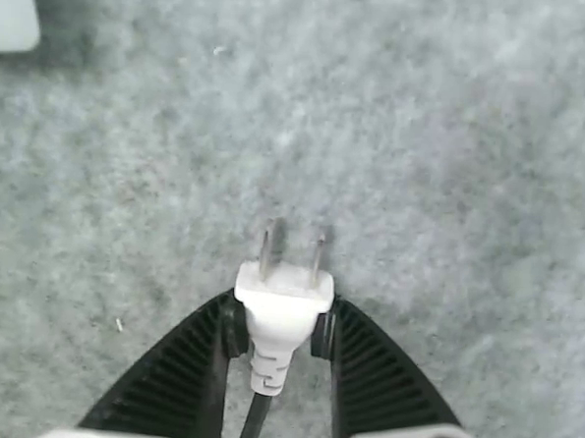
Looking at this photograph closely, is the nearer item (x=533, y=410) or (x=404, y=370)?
(x=404, y=370)

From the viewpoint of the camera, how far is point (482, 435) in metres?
0.150

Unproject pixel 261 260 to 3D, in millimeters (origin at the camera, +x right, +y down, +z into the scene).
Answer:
(-8, 11, 115)

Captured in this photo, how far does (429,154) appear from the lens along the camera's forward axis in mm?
106

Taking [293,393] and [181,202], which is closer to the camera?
[181,202]

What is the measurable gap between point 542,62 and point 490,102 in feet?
0.043

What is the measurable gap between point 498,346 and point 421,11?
98 mm

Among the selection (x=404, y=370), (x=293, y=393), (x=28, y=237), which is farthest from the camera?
(x=293, y=393)

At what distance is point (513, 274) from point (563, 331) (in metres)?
0.029

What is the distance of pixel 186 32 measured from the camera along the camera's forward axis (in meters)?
0.094

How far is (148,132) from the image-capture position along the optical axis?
103 millimetres

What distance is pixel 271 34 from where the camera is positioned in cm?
9.4

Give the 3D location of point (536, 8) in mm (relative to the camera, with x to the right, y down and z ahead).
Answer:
(51, -44, 92)

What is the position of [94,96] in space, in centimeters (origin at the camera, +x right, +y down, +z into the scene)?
(-4.4, -2.7, 10.0)

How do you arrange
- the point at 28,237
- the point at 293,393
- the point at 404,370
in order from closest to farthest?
the point at 404,370 → the point at 28,237 → the point at 293,393

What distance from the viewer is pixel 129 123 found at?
10.2 cm

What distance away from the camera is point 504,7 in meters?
0.092

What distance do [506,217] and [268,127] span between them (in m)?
0.065

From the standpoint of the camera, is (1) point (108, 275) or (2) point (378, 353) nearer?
(2) point (378, 353)

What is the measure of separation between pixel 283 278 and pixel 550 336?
0.084 meters

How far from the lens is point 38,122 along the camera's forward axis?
0.102 m

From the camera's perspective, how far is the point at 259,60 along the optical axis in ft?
0.316

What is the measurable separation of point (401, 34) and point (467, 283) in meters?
0.069
